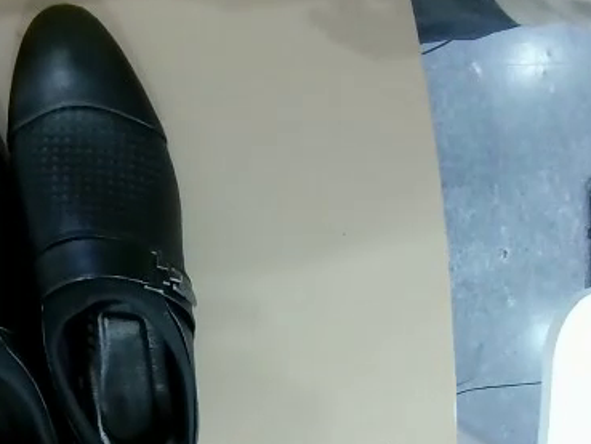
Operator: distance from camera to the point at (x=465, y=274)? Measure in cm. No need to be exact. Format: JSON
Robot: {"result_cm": 147}
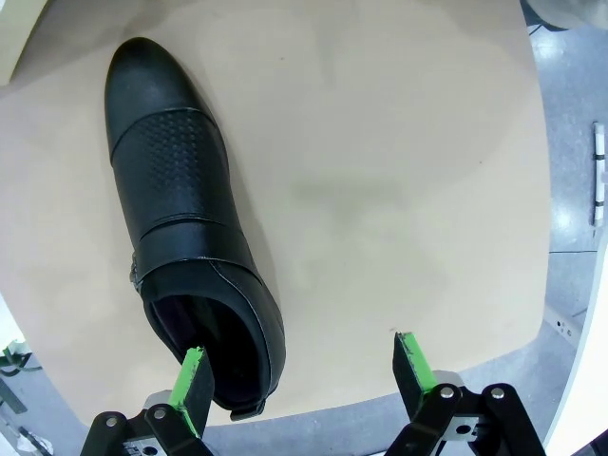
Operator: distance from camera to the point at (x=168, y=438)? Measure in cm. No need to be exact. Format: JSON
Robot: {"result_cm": 8}
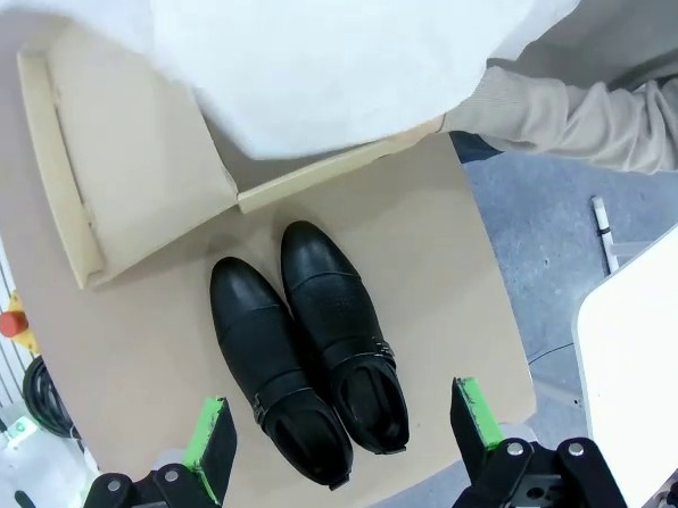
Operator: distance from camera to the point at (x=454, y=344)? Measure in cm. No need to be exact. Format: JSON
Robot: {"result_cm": 51}
